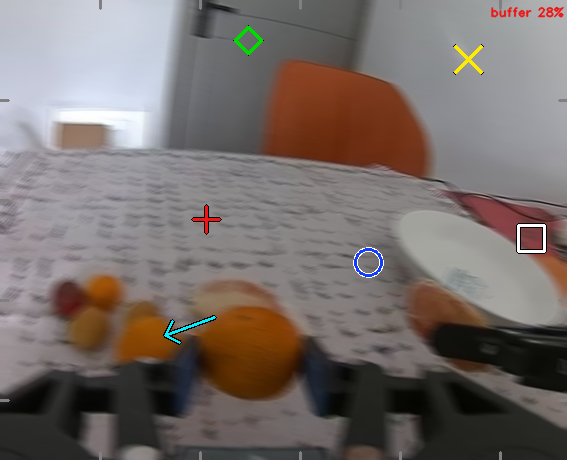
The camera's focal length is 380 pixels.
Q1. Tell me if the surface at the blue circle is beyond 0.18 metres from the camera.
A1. Yes.

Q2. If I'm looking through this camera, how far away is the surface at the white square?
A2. 0.605 metres.

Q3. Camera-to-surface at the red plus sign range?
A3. 0.369 metres.

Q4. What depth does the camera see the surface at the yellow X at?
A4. 1.123 metres.

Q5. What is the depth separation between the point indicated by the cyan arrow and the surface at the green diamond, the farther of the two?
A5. 1.398 metres.

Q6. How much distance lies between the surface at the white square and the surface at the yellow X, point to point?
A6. 0.817 metres.

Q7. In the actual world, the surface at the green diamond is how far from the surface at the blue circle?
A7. 1.532 metres.

